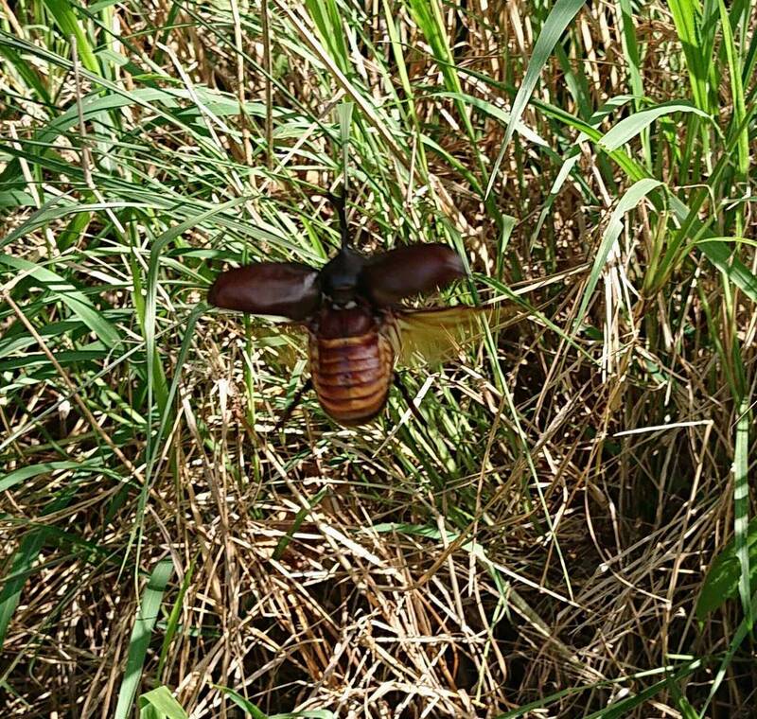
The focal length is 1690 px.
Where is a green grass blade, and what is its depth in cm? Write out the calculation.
Pixel: (743, 506)
Endpoints: (743, 400), (750, 625)
Apparent span = √((750 − 743)² + (625 − 400)²) = 225 px
Actual span ≈ 5.7 cm
Distance from the camera = focal length × actual span / apparent span = 1690 × 5.7 / 225 = 42.8 cm
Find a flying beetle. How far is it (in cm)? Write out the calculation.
Pixel: (350, 316)
Endpoints: (208, 301), (475, 310)
Apparent span = √((475 − 208)² + (310 − 301)²) = 267 px
Actual span ≈ 5.7 cm
Distance from the camera = focal length × actual span / apparent span = 1690 × 5.7 / 267 = 36.1 cm
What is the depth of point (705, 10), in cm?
42.0
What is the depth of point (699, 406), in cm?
46.6
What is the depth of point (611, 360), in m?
0.465
